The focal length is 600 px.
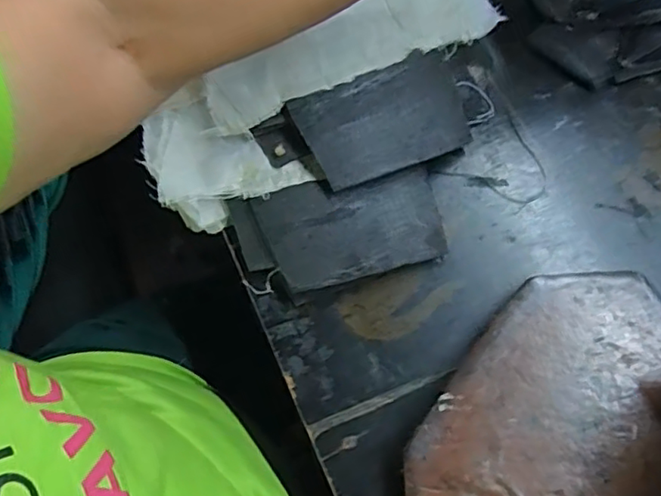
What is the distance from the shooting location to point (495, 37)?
41.1cm

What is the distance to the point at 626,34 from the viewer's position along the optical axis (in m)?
0.400

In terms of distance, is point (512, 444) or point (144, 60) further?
point (512, 444)

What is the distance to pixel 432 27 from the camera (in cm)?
37.9

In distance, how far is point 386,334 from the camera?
1.214 feet

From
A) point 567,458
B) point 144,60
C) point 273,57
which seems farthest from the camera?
point 273,57

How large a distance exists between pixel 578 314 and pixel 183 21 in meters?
0.262

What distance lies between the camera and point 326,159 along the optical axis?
35.5 centimetres

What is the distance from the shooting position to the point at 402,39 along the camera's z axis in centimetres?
37.1

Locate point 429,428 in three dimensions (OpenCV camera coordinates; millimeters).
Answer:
(55, 100, 332)

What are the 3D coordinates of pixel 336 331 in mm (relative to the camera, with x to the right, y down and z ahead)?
(4, 52, 372)

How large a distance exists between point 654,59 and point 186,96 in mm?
312

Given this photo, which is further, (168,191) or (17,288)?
(17,288)

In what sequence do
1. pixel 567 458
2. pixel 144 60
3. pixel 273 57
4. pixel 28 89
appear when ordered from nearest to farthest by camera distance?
pixel 28 89, pixel 144 60, pixel 567 458, pixel 273 57

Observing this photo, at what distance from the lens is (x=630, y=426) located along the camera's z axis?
0.324 metres

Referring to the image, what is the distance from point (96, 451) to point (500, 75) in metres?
0.336

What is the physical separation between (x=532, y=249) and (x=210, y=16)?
0.774 ft

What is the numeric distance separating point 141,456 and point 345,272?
0.495ft

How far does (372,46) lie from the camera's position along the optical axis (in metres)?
0.364

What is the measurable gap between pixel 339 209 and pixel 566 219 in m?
0.145

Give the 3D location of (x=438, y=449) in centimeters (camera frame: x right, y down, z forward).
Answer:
(5.9, 11.1, 32.8)

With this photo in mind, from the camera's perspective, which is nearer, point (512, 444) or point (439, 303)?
point (512, 444)

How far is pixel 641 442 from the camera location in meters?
0.322
